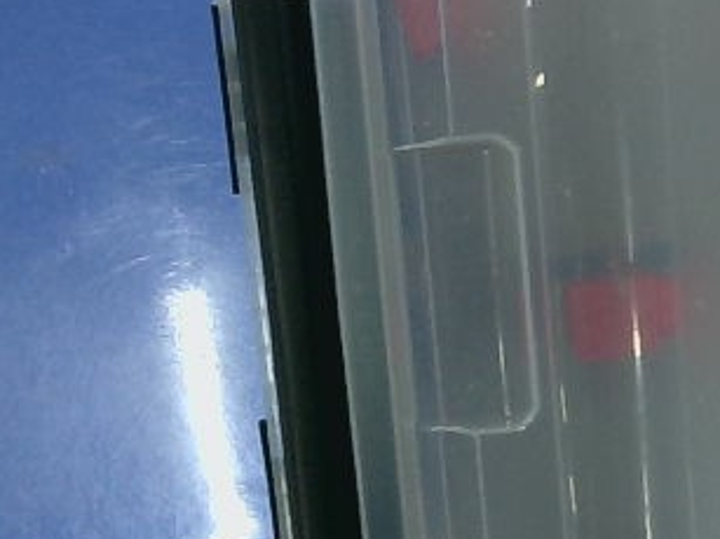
I'd like the distance from the camera to the spot at pixel (31,390).

Roughly 49.2cm

What's the range from the camera to the spot at pixel (205,465)?

Roughly 49.1cm

Work out how far the spot at pixel (338,362) is from the camera's viewpoint.

Roughly 31.0cm

Depth reading at the spot at pixel (153,216)?

Roughly 48.1cm

